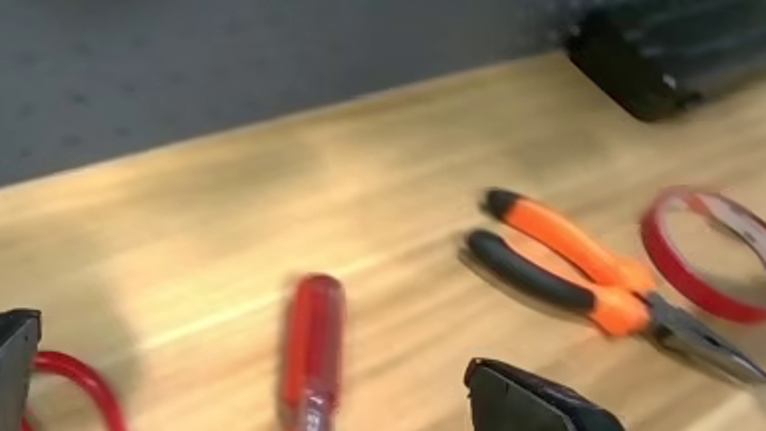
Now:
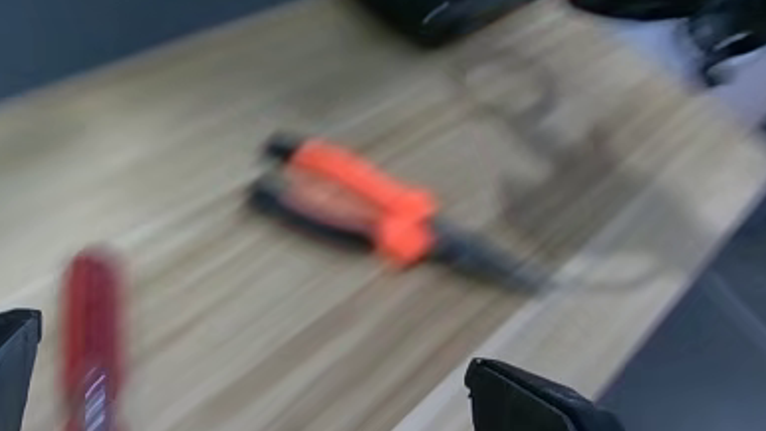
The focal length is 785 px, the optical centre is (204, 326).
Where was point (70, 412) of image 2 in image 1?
[288, 423]
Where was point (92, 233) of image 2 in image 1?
[318, 257]
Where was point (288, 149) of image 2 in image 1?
[501, 205]
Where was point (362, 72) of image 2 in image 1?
[582, 137]
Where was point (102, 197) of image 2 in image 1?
[326, 226]
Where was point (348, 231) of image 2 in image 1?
[557, 292]
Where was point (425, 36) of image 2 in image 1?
[650, 108]
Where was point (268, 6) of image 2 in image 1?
[493, 62]
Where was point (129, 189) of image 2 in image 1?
[352, 222]
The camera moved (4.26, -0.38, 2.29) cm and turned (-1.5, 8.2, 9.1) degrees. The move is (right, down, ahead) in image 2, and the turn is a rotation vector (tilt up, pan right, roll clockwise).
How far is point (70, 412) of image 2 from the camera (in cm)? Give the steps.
Match in image 1: (288, 423)
Lens distortion: small
Corrected for the turn = (288, 423) rotated by (1.5, -8.2, -9.1) degrees = (188, 396)
Shift in x = 188 - 70 = 118 px
Pixels from centre = 188 - 204 = -16 px
Depth = (focal length * move right - pixels from centre * move ahead) / shift = (785 * 4.26 - (-16) * 2.29) / 118 = (3344.1 - (-36.64)) / 118 = 3380.74 / 118 = 28.7 cm
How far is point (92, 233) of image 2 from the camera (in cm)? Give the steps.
Match in image 1: (318, 257)
Lens distortion: small
Corrected for the turn = (318, 257) rotated by (1.5, -8.2, -9.1) degrees = (192, 229)
Shift in x = 192 - 92 = 100 px
Pixels from centre = 192 - 204 = -12 px
Depth = (focal length * move right - pixels from centre * move ahead) / shift = (785 * 4.26 - (-12) * 2.29) / 100 = (3344.1 - (-27.48)) / 100 = 3371.58 / 100 = 33.7 cm
